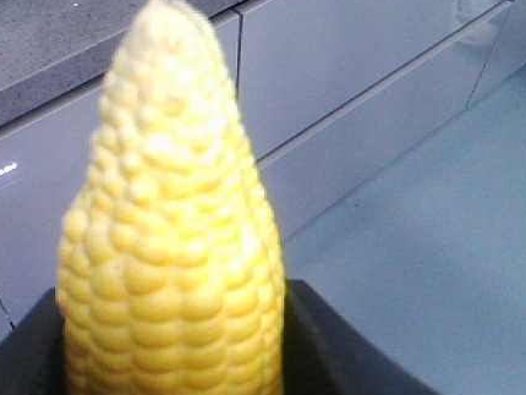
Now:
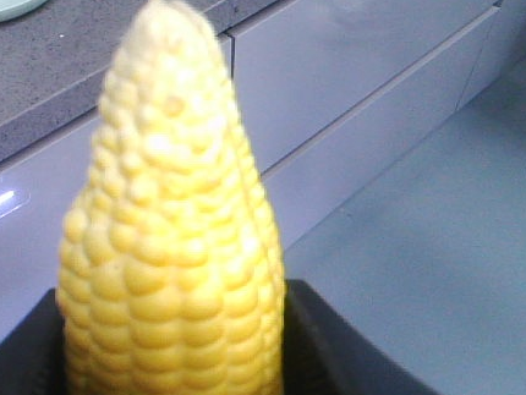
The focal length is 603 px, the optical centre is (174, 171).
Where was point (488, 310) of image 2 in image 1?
[491, 301]
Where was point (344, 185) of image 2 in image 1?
[352, 172]
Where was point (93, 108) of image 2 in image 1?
[103, 73]
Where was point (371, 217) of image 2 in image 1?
[378, 206]
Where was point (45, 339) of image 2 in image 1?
on the gripper
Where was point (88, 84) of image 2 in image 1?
[98, 50]
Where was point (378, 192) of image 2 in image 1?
[387, 183]
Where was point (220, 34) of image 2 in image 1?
[227, 10]
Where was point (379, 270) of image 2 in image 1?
[384, 259]
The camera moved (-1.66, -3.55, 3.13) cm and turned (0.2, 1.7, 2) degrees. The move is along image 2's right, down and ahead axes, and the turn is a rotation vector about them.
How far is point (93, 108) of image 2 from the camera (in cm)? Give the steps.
In image 1: (103, 73)
Lens distortion: small
Without the rotation = (103, 73) rotated by (-0.2, -1.7, -2) degrees = (81, 78)
Parallax in y = 78 - 108 = -30 px
Pixels from centre = 78 - 171 = -93 px
Depth = (focal length × move down - pixels from centre × move ahead) / parallax = (603 × (-3.55) - (-93) × 3.13) / (-30) = (-2140.65 - (-291.09)) / (-30) = -1849.56 / (-30) = 61.7 cm
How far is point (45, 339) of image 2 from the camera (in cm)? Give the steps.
In image 1: it moves with the camera, so can't triangulate
Depth ≈ 9.3 cm
